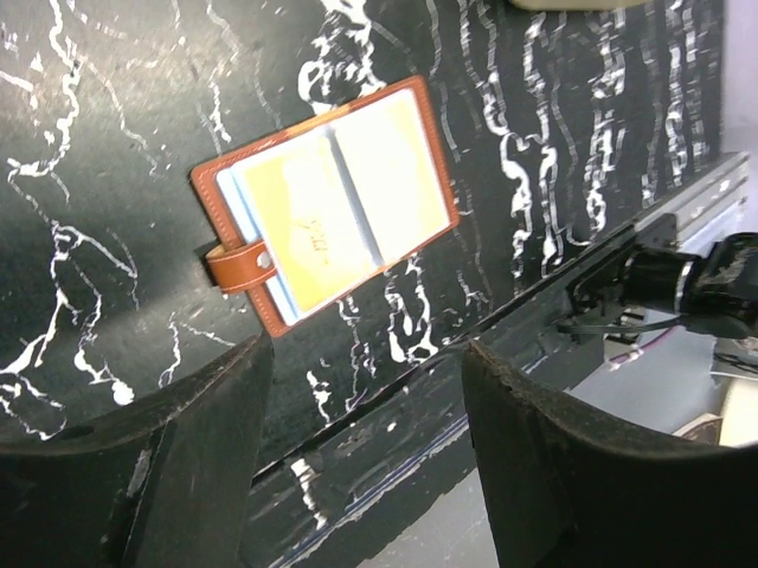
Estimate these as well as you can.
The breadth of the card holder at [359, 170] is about 9.9cm.
